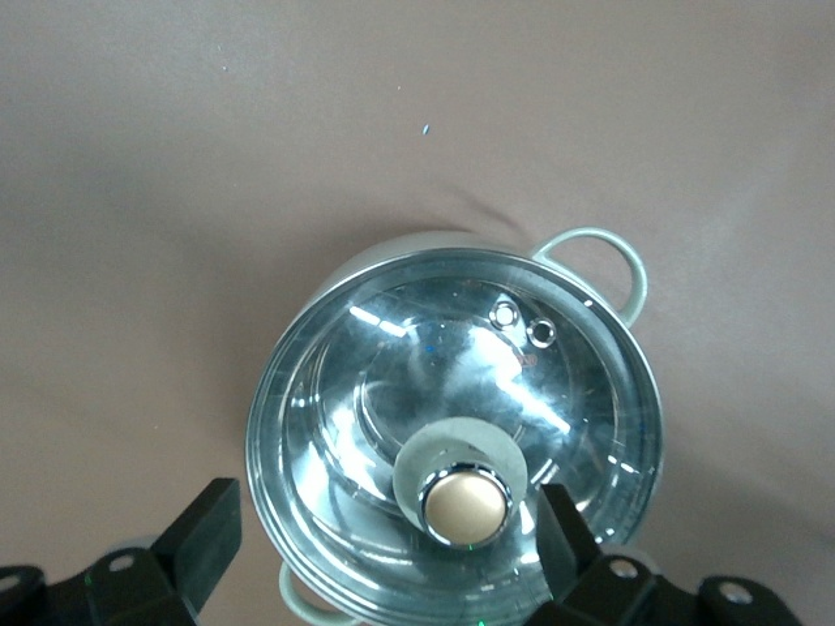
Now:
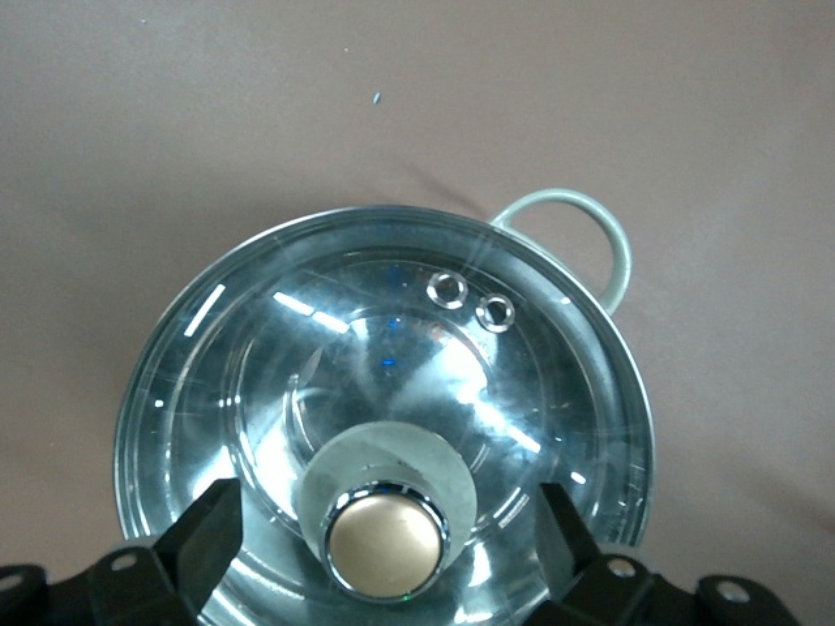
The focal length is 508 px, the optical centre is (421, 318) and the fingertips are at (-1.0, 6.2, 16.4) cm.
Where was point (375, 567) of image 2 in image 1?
[459, 525]
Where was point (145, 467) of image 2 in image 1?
[264, 457]
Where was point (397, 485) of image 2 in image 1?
[470, 465]
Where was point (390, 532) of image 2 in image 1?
[469, 499]
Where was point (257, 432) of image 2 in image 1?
[337, 423]
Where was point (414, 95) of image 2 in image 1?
[457, 126]
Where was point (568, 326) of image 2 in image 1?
[596, 337]
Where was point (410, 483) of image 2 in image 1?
[480, 462]
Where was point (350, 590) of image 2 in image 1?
[442, 542]
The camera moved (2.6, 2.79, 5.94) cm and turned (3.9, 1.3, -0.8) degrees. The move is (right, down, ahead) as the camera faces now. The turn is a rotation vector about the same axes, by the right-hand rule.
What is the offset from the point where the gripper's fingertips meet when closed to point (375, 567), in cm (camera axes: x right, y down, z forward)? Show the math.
Match in image 1: (459, 525)
Lens distortion: small
With the camera's turn undone = (459, 525) rotated by (-3.9, -1.3, 0.8) degrees = (445, 567)
Disparity in x = 445 - 375 = 70 px
Pixels from centre = 445 - 421 = 24 px
Depth = (focal length * move right - pixels from centre * move ahead) / disparity = (508 * 2.6 - 24 * 5.94) / 70 = (1320.8 - 142.56) / 70 = 1178.24 / 70 = 16.8 cm
Right of the camera = (x - centre x) * depth / focal length = (375 - 421) * 16.8 / 508 = -1.5 cm
Down from the camera = (y - centre y) * depth / focal length = (567 - 318) * 16.8 / 508 = 8.2 cm
Offset = (right, down, depth) - fingertips = (-1.5, 8.2, 16.8) - (-1.0, 6.2, 16.4) = (-0.5, 2.0, 0.4) cm
Would the fingertips close on that exact spot? no
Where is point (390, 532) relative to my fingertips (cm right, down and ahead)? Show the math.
Match in image 1: (469, 499)
Lens distortion: small
With the camera's turn undone = (469, 499) rotated by (-3.9, -1.3, 0.8) degrees = (456, 539)
Disparity in x = 456 - 390 = 66 px
Pixels from centre = 456 - 421 = 35 px
Depth = (focal length * move right - pixels from centre * move ahead) / disparity = (508 * 2.6 - 35 * 5.94) / 66 = (1320.8 - 207.9) / 66 = 1112.9 / 66 = 16.9 cm
Right of the camera = (x - centre x) * depth / focal length = (390 - 421) * 16.9 / 508 = -1.0 cm
Down from the camera = (y - centre y) * depth / focal length = (532 - 318) * 16.9 / 508 = 7.1 cm
Offset = (right, down, depth) - fingertips = (-1.0, 7.1, 16.9) - (-1.0, 6.2, 16.4) = (0.0, 0.9, 0.5) cm
Would the fingertips close on that exact spot? yes
